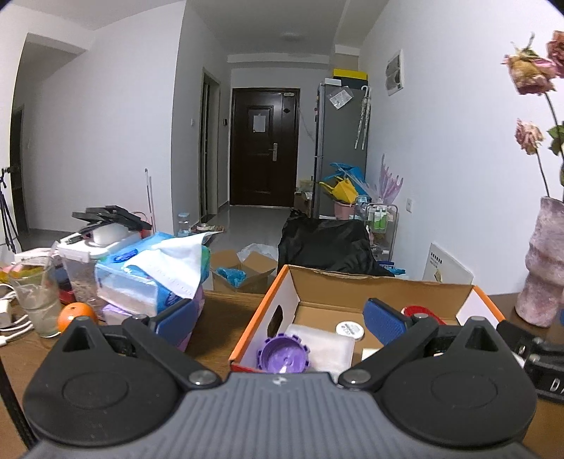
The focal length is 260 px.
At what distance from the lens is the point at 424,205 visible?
54.37 inches

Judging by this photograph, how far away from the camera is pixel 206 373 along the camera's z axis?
0.06 m

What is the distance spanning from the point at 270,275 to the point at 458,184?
1.22 metres

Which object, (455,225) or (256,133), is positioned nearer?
(455,225)

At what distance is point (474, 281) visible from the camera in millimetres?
864

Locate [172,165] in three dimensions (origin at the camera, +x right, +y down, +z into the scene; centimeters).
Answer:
(-105.7, -68.6, 235.8)

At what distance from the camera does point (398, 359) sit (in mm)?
66

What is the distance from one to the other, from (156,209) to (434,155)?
242.6 cm

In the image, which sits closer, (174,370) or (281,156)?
(174,370)

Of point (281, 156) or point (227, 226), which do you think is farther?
point (281, 156)

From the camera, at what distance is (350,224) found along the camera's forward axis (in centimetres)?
137.9

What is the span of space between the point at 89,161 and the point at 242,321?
9.699 ft

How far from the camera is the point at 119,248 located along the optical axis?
308mm

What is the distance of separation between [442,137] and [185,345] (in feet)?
4.76

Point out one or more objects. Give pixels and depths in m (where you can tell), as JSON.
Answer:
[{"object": "clear plastic packet", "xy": [323, 348]}, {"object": "box stand stacked tissue packs", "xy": [152, 282], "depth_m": 0.246}, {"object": "glass", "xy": [34, 297]}, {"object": "round white lid", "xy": [350, 330]}, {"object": "open cardboard box", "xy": [384, 284], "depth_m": 0.380}]

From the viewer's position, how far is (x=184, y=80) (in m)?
2.29

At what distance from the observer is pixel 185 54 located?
7.022 ft

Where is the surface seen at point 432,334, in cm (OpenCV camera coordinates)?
(5.5, 3.6, 7.9)
